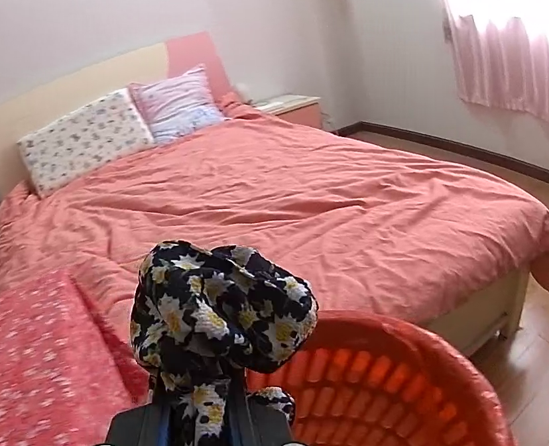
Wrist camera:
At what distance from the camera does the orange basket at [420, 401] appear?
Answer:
It's roughly 29.8 centimetres from the lens.
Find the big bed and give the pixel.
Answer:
[300, 215]
